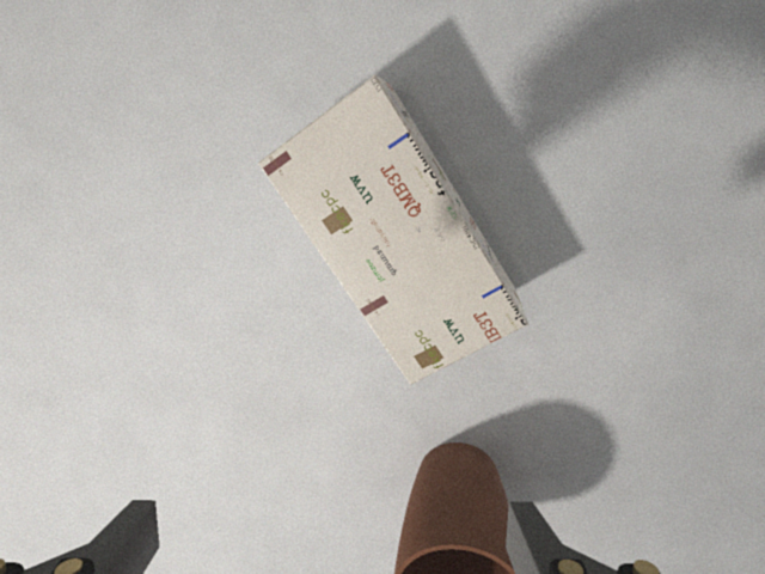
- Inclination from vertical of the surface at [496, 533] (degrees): 1 deg
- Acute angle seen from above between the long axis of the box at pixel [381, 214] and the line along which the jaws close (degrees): 56 deg
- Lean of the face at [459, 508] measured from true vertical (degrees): 2 deg
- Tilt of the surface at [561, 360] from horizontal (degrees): 0 deg
